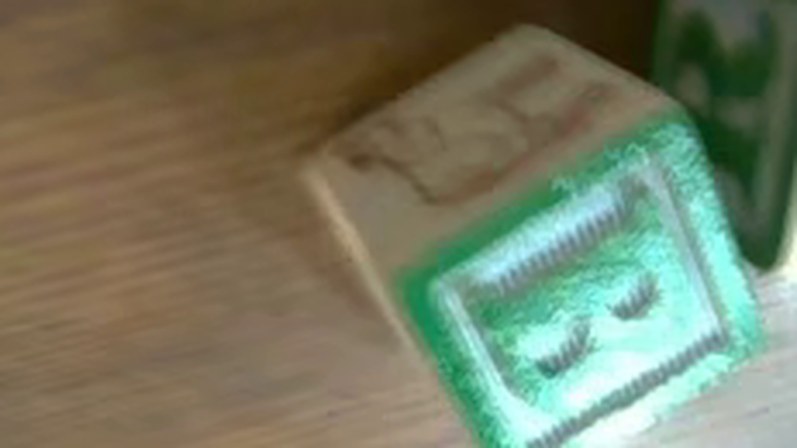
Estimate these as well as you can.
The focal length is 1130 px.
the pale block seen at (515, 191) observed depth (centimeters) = 10
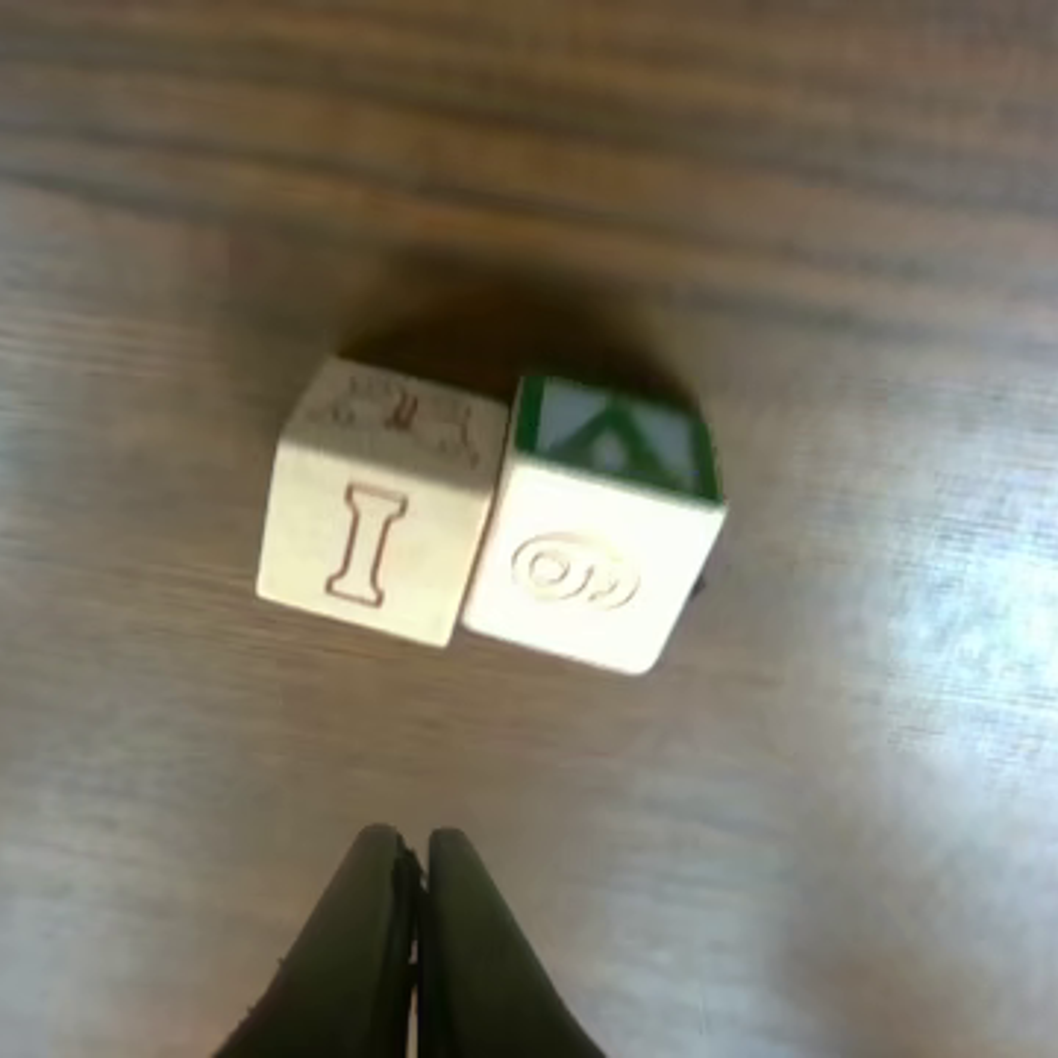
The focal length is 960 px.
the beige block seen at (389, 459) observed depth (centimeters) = 13
